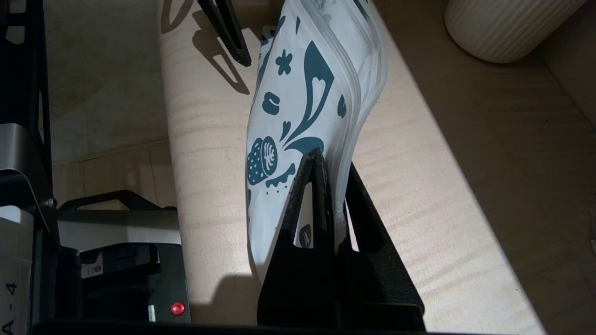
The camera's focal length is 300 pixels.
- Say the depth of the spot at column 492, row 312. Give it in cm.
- roughly 18.9 centimeters
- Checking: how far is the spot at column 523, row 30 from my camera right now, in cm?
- roughly 25.1 centimeters
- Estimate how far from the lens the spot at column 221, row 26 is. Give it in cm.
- roughly 19.5 centimeters
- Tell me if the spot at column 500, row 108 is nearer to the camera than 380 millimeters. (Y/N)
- Y
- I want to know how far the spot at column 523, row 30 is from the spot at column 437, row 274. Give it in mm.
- roughly 217 millimeters
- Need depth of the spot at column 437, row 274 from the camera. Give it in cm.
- roughly 19.4 centimeters
